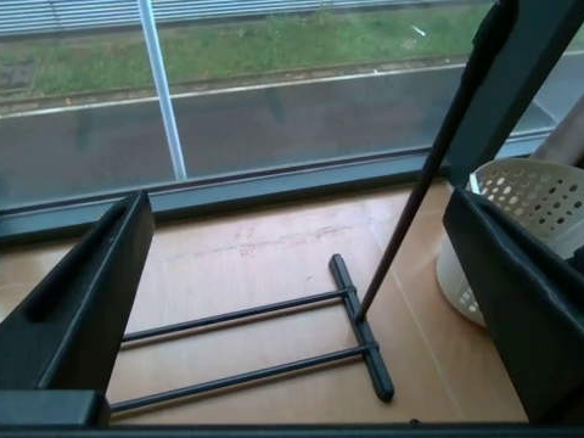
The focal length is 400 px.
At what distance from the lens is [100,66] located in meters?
0.884

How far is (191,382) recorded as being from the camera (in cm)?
90.8

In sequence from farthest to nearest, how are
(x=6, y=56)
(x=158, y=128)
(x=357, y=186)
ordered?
(x=357, y=186), (x=158, y=128), (x=6, y=56)

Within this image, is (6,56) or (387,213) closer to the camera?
(6,56)

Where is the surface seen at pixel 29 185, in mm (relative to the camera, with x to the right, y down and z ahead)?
(-733, -94, 1071)

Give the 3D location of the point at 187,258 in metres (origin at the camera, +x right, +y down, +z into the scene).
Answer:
(-0.297, 0.112, 1.122)

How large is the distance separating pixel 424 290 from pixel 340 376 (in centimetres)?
34.8

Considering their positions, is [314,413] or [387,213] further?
[387,213]

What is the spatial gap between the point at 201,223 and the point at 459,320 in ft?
2.533

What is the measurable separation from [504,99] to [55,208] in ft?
4.269

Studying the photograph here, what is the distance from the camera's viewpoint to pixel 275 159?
49.11 inches

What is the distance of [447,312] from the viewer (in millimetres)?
1073

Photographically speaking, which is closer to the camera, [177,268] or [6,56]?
[6,56]

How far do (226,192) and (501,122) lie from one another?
0.807 m

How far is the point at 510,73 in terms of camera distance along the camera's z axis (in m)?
1.053

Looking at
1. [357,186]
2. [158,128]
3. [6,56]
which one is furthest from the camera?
[357,186]

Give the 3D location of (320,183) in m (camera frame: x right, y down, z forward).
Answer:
(0.088, -0.114, 1.260)

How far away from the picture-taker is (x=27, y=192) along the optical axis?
108.6 centimetres

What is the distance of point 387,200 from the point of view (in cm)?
131.9

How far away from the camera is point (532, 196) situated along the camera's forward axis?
109.5 centimetres

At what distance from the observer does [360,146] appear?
1.302 m

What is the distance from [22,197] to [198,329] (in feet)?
2.100

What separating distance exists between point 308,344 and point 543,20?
3.088ft
